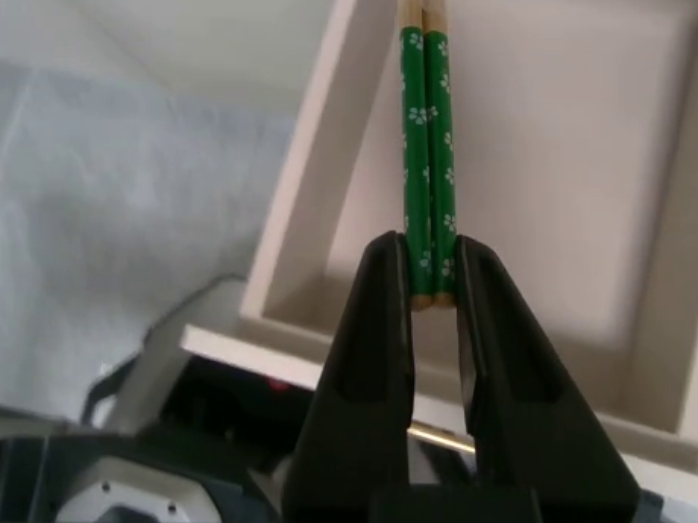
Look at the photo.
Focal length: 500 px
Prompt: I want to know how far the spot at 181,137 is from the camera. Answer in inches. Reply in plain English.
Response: The camera is separated from the spot at 181,137 by 41 inches.

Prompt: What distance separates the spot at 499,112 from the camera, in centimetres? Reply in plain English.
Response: The spot at 499,112 has a depth from the camera of 52 centimetres.

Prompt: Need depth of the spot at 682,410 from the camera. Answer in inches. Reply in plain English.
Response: The depth of the spot at 682,410 is 13 inches.

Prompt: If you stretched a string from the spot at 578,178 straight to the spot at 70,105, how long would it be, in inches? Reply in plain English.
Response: The segment joining the spot at 578,178 and the spot at 70,105 has a length of 42 inches.

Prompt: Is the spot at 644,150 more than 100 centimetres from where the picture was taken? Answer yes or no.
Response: No

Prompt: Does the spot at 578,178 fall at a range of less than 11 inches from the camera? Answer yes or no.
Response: No

